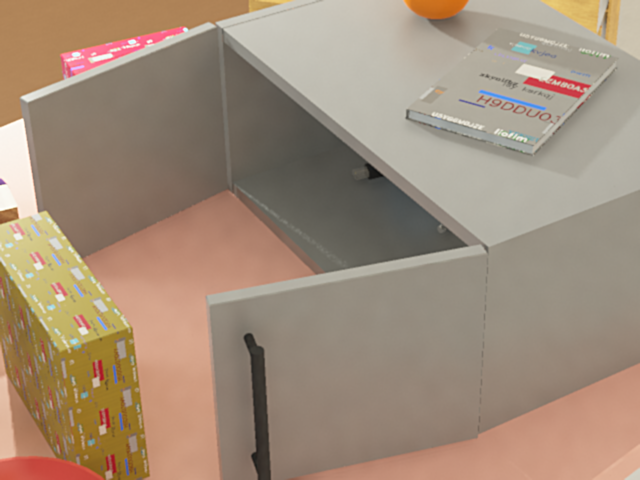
**Question:** Could you work out the distance between the book at pixel (513,90) and the plug at pixel (366,172)?
a: 0.2 m
b: 0.3 m
c: 0.4 m
**Answer:** b

**Question:** How far does the book at pixel (513,90) lie from the point of view of this shot?
a: 2.8 m
b: 5.6 m
c: 1.4 m
**Answer:** c

**Question:** What's the camera's distance to the plug at pixel (366,172)?
a: 0.6 m
b: 2.8 m
c: 1.6 m
d: 0.9 m
**Answer:** c

**Question:** What distance is the box at pixel (69,352) from the camera at?
a: 0.6 m
b: 1.2 m
**Answer:** b

**Question:** How far away from the viewer does point (369,342) sit?
a: 2.0 m
b: 3.3 m
c: 1.2 m
**Answer:** c

**Question:** closer to camera: point (304,186) or point (257,419)?
a: point (257,419)
b: point (304,186)
**Answer:** a

